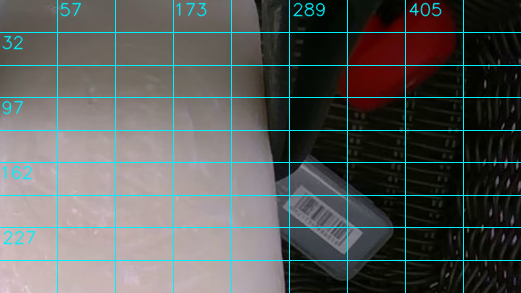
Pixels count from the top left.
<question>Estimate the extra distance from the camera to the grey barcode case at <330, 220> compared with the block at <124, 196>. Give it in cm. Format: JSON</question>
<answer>{"estimate_cm": 16.4}</answer>
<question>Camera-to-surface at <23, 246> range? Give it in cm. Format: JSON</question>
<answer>{"estimate_cm": 8.7}</answer>
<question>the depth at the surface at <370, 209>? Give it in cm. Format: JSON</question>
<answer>{"estimate_cm": 25.5}</answer>
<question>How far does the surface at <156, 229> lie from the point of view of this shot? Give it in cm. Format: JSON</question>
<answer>{"estimate_cm": 9.1}</answer>
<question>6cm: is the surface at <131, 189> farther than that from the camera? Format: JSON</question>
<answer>{"estimate": true}</answer>
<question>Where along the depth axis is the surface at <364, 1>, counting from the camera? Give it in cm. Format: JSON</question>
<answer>{"estimate_cm": 7.8}</answer>
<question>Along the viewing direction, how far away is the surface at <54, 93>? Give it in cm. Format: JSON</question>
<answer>{"estimate_cm": 9.4}</answer>
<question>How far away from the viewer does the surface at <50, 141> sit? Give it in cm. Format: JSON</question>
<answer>{"estimate_cm": 9.2}</answer>
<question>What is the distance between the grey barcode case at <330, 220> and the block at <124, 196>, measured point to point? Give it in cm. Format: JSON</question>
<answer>{"estimate_cm": 17.4}</answer>
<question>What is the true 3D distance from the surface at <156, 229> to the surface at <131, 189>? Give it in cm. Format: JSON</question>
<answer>{"estimate_cm": 0.8}</answer>
